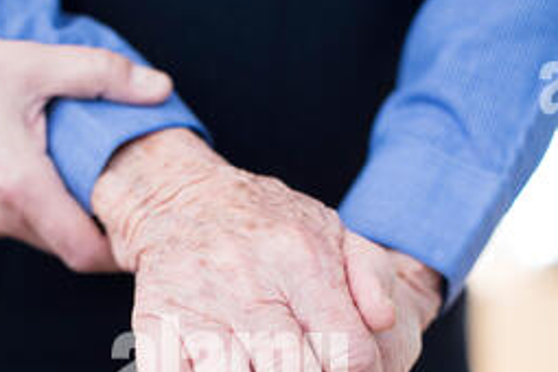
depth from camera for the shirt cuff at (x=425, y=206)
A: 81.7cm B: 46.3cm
A

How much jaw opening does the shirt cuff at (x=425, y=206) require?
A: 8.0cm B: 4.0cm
A

